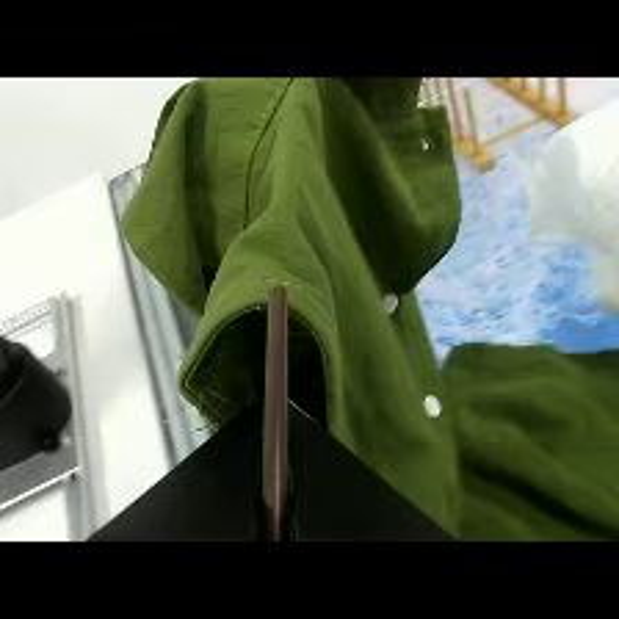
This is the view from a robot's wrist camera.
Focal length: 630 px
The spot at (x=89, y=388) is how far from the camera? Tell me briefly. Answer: Somewhere near 70.7 cm.
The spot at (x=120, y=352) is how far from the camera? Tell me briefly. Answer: Somewhere near 73.5 cm.
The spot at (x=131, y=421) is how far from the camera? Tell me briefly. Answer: Somewhere near 64.8 cm.
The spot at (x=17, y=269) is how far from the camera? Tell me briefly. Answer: Somewhere near 95.8 cm.
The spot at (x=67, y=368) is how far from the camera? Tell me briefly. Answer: Somewhere near 73.9 cm.
